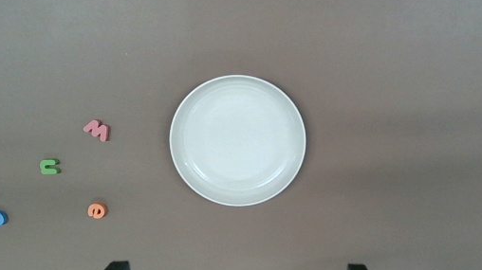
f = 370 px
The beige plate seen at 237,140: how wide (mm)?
199 mm.
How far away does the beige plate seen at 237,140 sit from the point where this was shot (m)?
0.555 m.
